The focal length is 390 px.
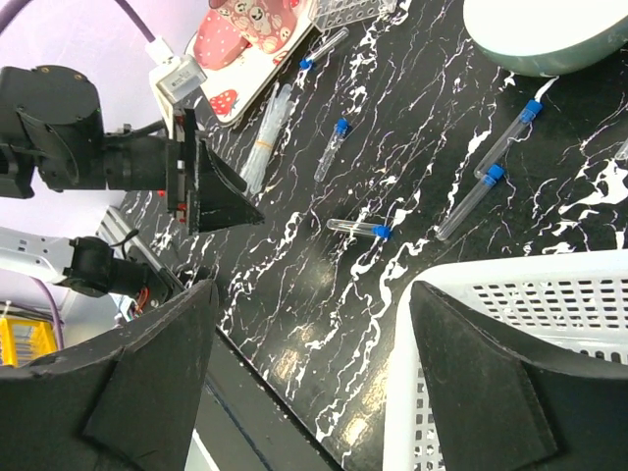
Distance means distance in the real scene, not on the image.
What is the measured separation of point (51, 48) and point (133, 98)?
6.51 inches

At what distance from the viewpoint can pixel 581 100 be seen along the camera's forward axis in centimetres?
34.3

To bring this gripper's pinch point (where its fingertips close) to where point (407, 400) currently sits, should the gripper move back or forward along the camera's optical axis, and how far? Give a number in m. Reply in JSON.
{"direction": "forward", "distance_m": 0.112}

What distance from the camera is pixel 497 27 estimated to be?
0.337 meters

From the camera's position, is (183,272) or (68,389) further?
(183,272)

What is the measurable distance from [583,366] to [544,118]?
362 mm

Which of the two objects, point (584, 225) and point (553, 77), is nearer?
point (584, 225)

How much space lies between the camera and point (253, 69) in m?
0.690

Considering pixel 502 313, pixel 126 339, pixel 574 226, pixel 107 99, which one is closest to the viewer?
pixel 126 339

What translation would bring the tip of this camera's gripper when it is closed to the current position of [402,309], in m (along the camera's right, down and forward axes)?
(0.064, 0.032, 0.131)

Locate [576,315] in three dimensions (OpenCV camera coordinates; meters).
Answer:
(0.185, 0.054, 0.272)

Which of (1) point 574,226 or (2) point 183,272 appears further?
(2) point 183,272

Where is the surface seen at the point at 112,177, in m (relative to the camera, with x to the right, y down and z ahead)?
(-0.193, -0.059, 0.359)

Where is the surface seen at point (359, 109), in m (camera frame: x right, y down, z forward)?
(0.055, -0.173, 0.508)

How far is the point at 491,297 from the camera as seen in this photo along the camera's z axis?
0.278 m

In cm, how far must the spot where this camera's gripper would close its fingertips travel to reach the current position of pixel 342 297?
29.8

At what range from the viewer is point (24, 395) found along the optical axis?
0.169 feet

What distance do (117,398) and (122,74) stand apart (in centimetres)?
91.3

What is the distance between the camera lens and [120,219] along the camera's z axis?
0.862 metres

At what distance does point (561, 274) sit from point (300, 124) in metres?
0.430

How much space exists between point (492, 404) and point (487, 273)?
0.188 m

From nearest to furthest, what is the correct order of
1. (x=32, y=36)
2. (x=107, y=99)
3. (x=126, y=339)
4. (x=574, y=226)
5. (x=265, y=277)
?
1. (x=126, y=339)
2. (x=574, y=226)
3. (x=265, y=277)
4. (x=32, y=36)
5. (x=107, y=99)

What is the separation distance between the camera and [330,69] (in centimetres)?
56.8

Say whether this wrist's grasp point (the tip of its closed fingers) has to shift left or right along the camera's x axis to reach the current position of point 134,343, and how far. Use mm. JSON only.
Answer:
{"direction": "left", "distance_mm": 40}

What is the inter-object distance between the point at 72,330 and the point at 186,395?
924 mm

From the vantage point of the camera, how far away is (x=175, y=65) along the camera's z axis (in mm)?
338

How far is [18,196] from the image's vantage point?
1.143 ft
